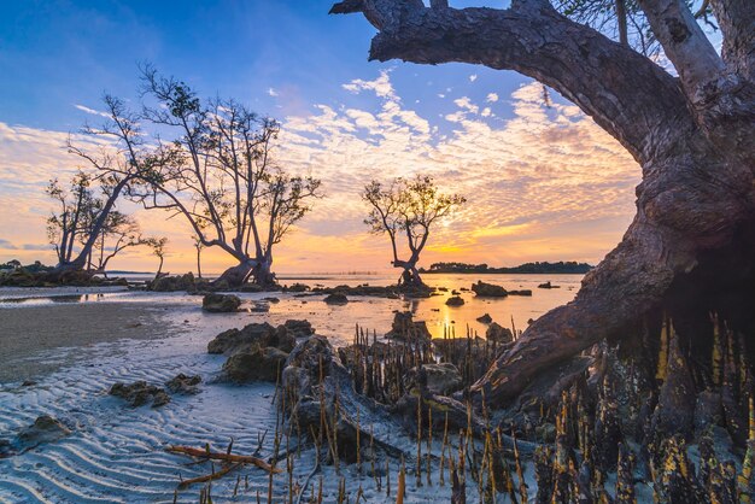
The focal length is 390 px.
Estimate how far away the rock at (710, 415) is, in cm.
300.2
